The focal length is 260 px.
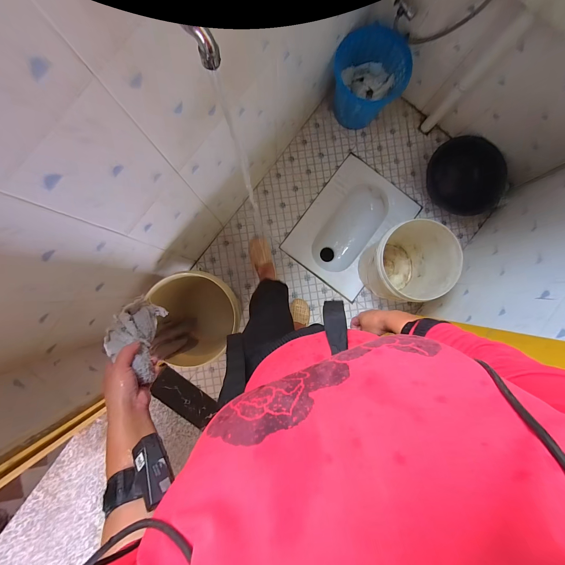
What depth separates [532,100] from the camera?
2.861 feet

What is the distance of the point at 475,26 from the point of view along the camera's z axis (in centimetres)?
78.9

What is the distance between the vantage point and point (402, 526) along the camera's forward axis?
12.2cm

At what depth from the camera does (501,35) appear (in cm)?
76.1

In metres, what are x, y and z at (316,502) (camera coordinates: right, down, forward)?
(0.018, 0.117, 0.141)

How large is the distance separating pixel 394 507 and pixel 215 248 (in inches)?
44.90

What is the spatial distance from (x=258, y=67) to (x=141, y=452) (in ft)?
2.610

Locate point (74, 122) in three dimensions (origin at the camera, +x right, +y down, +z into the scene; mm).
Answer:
(-295, -227, 373)

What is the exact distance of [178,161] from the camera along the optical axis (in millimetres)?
624

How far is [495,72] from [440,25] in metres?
0.233

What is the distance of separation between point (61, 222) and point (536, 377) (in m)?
0.695

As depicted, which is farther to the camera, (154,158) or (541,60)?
(541,60)

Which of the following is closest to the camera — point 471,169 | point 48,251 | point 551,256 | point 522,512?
point 522,512

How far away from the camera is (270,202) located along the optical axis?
1184mm

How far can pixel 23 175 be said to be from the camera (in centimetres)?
35.8

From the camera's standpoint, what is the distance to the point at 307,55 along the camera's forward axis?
77.9 cm

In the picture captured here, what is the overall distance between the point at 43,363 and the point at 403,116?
5.067 ft

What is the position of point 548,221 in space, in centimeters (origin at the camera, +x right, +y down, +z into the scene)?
(85.8, -19.6, 85.0)

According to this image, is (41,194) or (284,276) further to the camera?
(284,276)

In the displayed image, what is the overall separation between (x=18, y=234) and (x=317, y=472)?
542mm

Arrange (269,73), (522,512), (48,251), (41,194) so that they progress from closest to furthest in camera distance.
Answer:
(522,512) < (41,194) < (48,251) < (269,73)

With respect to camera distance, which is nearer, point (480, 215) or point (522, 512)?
point (522, 512)

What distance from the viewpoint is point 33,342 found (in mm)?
600
